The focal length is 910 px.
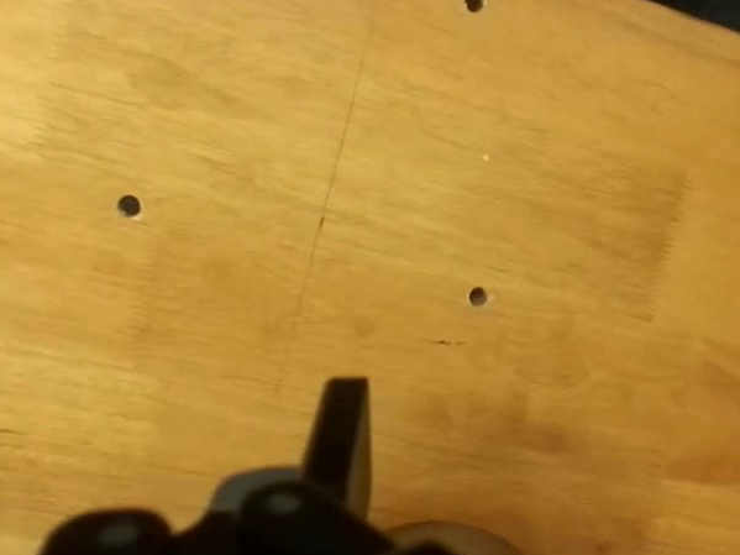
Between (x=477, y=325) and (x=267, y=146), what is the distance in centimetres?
12.5

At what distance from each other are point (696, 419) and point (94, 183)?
0.303m

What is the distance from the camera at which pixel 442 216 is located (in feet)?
1.343

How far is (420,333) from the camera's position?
0.419 m

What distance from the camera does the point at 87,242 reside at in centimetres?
39.8

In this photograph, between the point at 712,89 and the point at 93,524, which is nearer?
the point at 93,524

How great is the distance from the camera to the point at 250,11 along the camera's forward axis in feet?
1.265

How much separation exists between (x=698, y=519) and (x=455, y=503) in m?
0.130

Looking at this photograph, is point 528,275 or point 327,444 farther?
point 528,275

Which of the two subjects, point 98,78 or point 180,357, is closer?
point 98,78

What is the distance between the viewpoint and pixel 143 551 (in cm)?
10.4

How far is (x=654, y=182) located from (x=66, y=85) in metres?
0.259

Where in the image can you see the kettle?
[462,539]

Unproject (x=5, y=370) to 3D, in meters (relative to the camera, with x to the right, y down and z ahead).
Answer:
(-0.155, 0.040, 0.404)

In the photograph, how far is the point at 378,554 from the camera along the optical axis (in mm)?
100

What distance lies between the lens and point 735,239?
0.426 meters

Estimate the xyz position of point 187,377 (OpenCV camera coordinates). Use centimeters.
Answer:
(-8.1, 4.5, 41.3)

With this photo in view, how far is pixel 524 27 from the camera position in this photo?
0.397 metres
